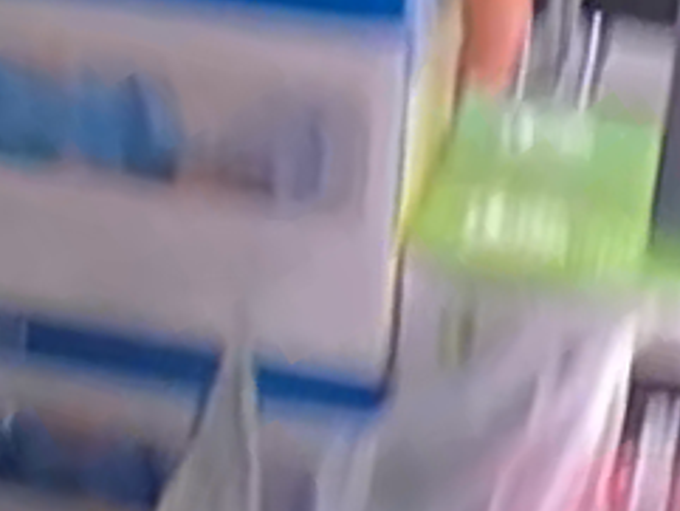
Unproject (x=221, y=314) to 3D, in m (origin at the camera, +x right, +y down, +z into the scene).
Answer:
(-0.041, 0.021, 0.546)

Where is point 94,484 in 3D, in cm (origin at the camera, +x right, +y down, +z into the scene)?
(-9.5, 8.8, 60.7)

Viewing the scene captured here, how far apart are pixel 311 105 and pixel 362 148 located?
0.068 ft

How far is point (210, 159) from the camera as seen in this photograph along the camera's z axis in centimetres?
50.5

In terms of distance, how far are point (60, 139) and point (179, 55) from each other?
0.05 m

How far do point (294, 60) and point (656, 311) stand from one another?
14.6 cm

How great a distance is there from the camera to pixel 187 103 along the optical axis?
49.6cm

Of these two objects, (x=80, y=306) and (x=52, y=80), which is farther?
(x=80, y=306)

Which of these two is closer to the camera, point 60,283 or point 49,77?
point 49,77

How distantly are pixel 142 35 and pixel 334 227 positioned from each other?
0.09 m

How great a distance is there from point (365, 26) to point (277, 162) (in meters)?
0.05

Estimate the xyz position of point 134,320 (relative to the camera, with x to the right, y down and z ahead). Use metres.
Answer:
(-0.073, 0.023, 0.555)

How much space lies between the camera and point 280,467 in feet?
1.83

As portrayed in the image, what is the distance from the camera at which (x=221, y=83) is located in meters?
0.49

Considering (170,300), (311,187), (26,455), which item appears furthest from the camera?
(26,455)

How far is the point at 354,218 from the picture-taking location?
50.5cm

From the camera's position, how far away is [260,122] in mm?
491

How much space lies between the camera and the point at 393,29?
0.47m

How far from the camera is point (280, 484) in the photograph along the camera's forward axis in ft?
1.84

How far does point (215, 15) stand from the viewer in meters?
0.48

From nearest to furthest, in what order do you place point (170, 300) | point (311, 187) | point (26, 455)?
point (311, 187) → point (170, 300) → point (26, 455)

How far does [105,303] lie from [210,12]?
5.00 inches
